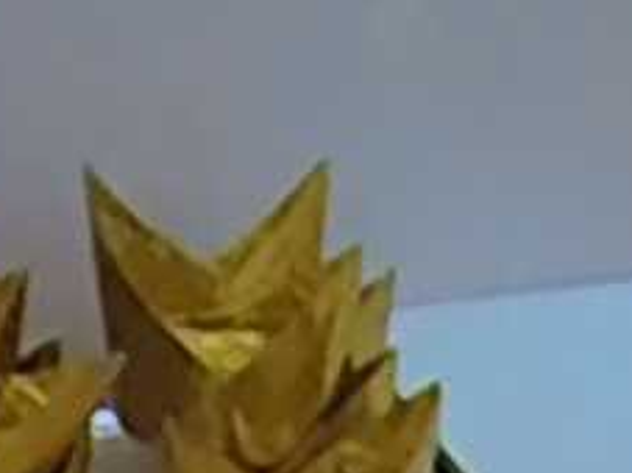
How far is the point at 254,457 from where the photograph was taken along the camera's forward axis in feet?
1.518

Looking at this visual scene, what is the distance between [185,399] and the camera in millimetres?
443

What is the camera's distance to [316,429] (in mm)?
453

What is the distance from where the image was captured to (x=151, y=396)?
0.450 metres

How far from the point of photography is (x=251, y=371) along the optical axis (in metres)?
0.453

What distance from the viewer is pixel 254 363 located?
0.452m
